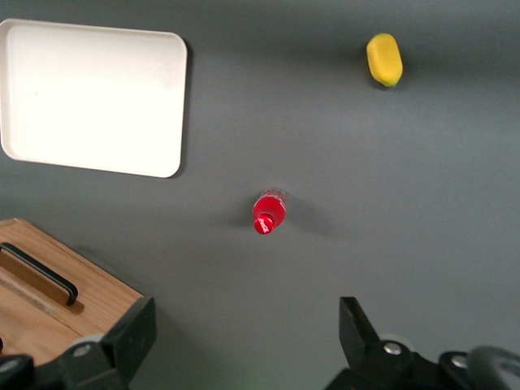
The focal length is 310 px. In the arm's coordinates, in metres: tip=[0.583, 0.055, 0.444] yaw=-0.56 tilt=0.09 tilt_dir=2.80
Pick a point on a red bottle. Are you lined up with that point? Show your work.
Red bottle: at (270, 206)
Going straight down, the gripper lands at: (281, 187)
Gap right in the image ≈ -0.012 m
Gap up in the image ≈ -0.012 m
Image right, in the arm's axes = (cos(yaw), sin(yaw)) = (cos(-0.56), sin(-0.56)) = (0.847, -0.531)
Image up, in the arm's axes = (-sin(yaw), cos(yaw)) = (0.531, 0.847)
Move = gap right × image right + gap up × image up = -0.012 × (0.847, -0.531) + (-0.012) × (0.531, 0.847) = (-0.017, -0.004) m
Goal = tip + move = (0.583, 0.055) + (-0.017, -0.004) = (0.566, 0.051) m
Length of the move = √((-0.017)² + (-0.004)²) = 0.017 m
Lined up (within 0.02 m)? 0.017 < 0.02, so yes
